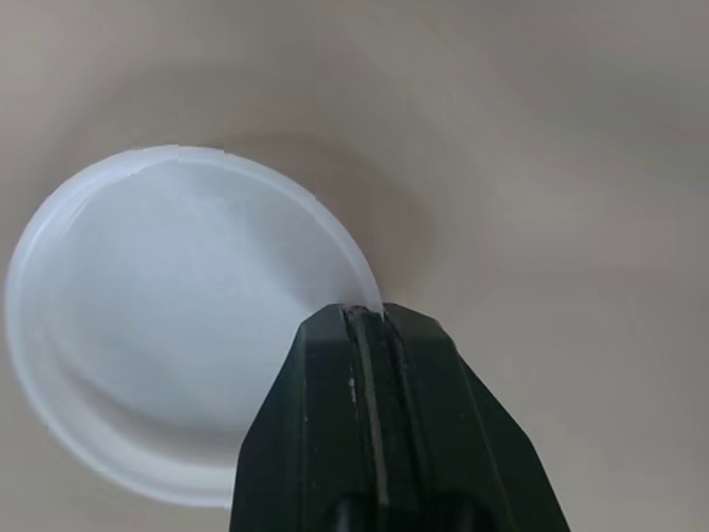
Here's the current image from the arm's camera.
Question: Less than 0.06 m from the camera: is that where the round translucent white plastic lid near (157, 308) is? Yes or no?
Answer: no

Question: distance camera pixel (137, 290)
(in m) Tell me briefly.
Answer: 0.103 m or so.

Question: So how far away from us is pixel (42, 110) in this picture in m? Answer in a sentence.
Answer: The depth is 0.101 m.

Question: What distance is pixel (141, 288) from the camera at in m? Tell me briefly.
Answer: 0.103 m.

Question: Estimate, in the real 3D scene, the distance from the round translucent white plastic lid near (157, 308) to pixel (457, 227). (in m) Tell me briefly.
Answer: Around 0.058 m.

